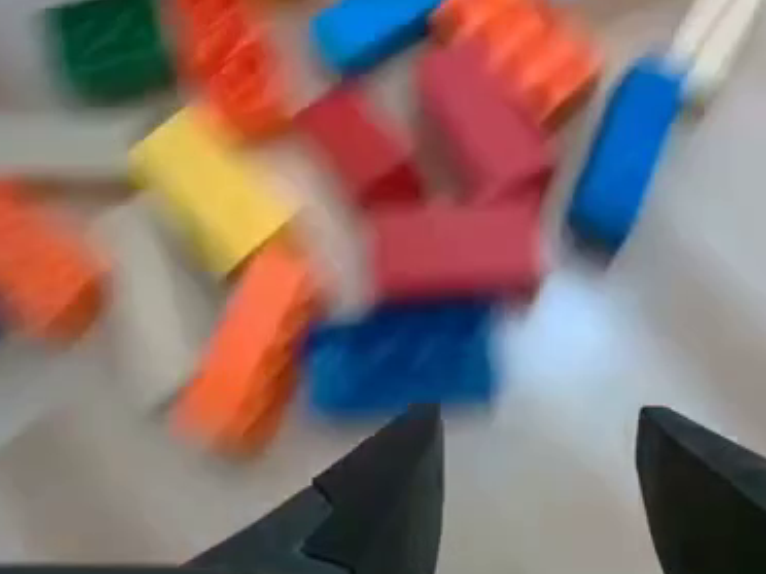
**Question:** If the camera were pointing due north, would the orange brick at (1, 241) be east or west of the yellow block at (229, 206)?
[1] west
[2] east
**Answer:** 1

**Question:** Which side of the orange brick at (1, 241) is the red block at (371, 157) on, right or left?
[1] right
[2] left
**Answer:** 1

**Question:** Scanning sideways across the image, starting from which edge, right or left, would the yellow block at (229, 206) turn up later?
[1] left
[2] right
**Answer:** 2

